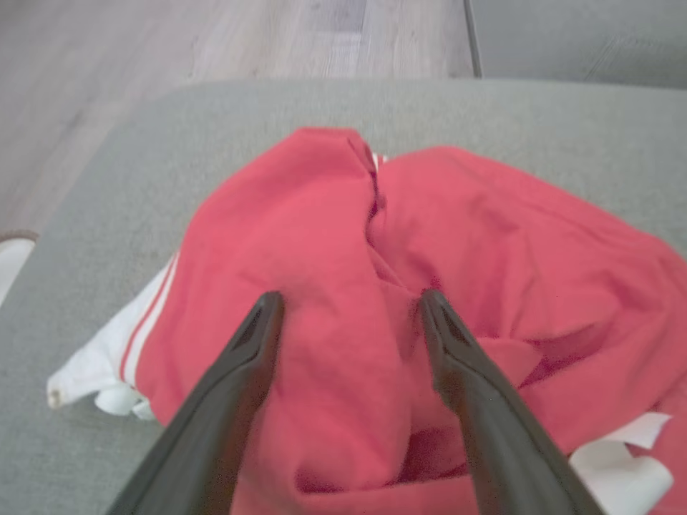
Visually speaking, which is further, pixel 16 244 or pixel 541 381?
pixel 16 244

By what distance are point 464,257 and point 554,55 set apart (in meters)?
0.49

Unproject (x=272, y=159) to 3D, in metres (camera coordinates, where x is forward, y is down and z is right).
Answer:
(0.135, -0.037, -0.027)

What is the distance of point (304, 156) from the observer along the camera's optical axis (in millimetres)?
135

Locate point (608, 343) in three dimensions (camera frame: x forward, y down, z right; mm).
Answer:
(127, 33, 101)

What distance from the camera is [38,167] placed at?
773 millimetres

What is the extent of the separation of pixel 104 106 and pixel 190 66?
0.767 ft

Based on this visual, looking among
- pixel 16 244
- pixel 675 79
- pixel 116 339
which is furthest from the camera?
pixel 16 244

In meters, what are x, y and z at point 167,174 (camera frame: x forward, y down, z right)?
(0.234, -0.054, -0.116)

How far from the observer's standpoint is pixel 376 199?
0.410 ft

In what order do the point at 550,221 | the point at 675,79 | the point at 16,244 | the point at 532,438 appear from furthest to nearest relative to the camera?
the point at 16,244 → the point at 675,79 → the point at 550,221 → the point at 532,438

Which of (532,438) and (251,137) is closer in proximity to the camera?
(532,438)

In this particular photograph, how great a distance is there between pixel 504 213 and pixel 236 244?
9.7 centimetres

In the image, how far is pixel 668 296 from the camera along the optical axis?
0.14 meters

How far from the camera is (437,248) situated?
11.6 centimetres

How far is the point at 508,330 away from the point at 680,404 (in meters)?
0.08

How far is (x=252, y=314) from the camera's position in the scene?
0.09 meters

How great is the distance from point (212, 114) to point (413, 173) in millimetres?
194

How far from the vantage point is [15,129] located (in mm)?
836

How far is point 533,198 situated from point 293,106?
6.96 inches

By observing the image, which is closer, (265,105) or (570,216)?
(570,216)

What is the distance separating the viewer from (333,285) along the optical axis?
97mm

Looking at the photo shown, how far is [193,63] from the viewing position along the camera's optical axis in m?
0.93
